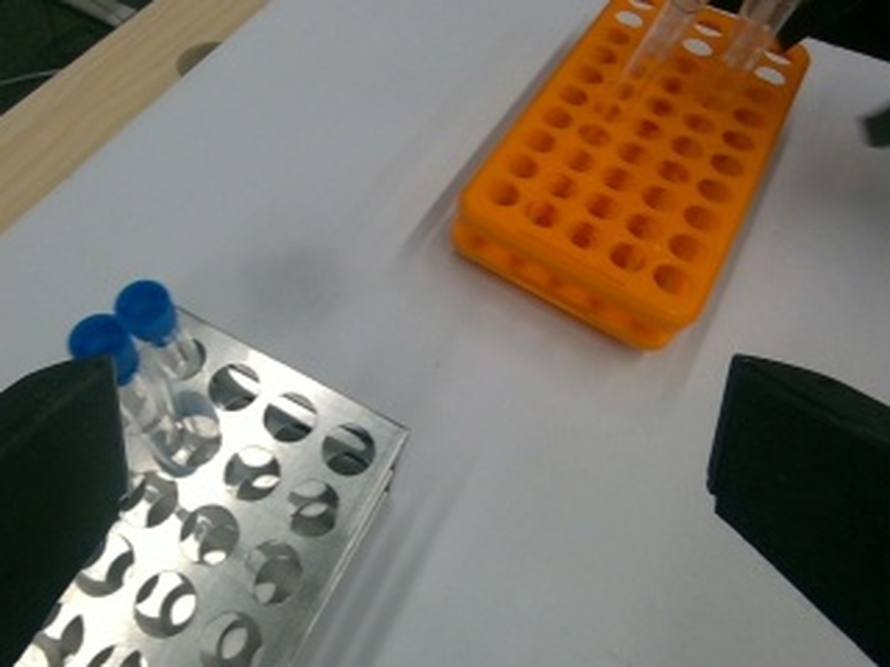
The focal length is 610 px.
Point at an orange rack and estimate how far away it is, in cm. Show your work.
Location: (610, 195)
Endpoints: (527, 108), (746, 210)
Apparent size = sqrt((746 - 527)^2 + (210 - 108)^2) = 242 px
Physical size: about 12.4 cm
Distance = focal length * physical size / apparent size = 610 * 12.4 / 242 = 31.3 cm
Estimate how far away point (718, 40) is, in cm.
36.4
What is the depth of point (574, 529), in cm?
27.1
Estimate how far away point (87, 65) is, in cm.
43.9
